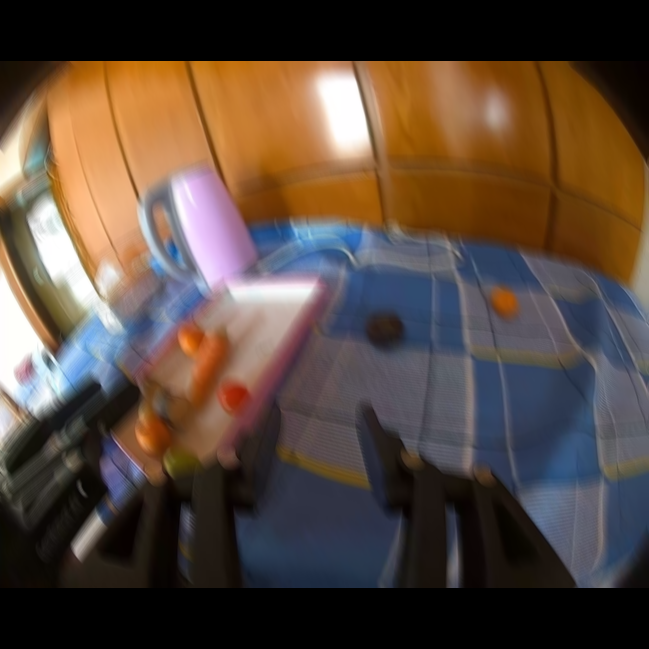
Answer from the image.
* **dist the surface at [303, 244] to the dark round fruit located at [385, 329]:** 34 cm
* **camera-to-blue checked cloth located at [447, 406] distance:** 19 cm
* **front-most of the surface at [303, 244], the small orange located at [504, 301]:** The small orange located at [504, 301]
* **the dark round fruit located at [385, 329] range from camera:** 25 cm
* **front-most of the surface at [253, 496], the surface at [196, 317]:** The surface at [253, 496]
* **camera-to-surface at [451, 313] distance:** 28 cm
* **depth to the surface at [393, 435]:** 9 cm
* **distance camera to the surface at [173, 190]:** 30 cm
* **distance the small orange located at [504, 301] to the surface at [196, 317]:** 43 cm
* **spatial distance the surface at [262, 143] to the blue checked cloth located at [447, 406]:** 59 cm
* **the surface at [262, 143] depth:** 41 cm
